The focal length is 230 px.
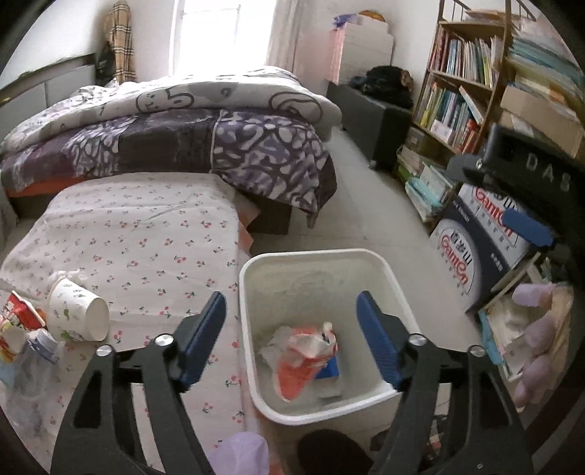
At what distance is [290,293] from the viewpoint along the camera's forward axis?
375mm

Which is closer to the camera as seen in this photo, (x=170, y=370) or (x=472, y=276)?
(x=170, y=370)

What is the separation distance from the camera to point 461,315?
569 millimetres

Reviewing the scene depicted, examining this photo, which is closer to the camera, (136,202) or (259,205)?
(136,202)

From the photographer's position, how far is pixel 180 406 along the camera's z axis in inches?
1.69

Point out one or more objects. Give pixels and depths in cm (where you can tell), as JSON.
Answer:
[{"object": "blue box", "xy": [331, 367], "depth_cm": 41.4}, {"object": "white square bin", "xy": [252, 285], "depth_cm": 31.7}, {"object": "cherry-print cloth", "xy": [146, 234], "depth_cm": 30.0}, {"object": "paper cup", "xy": [79, 316]}, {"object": "dark cabinet", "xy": [369, 113], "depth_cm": 109.8}, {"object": "red carton", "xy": [20, 311]}]

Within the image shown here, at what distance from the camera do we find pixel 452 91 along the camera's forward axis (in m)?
0.647

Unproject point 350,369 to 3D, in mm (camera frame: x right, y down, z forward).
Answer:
(123, 277, 411)

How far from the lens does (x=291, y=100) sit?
51.9 centimetres

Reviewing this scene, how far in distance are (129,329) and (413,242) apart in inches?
35.42

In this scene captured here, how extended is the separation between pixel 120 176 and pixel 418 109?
1249 millimetres

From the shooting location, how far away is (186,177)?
1.415ft

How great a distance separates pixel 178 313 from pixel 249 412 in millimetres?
136

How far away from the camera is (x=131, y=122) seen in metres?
0.449

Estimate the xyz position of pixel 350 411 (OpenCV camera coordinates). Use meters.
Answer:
(0.058, 0.175, 0.175)

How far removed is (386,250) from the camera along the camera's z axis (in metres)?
0.741

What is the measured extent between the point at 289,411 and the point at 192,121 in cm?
67.9

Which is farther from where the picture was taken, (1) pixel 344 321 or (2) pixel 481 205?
(2) pixel 481 205
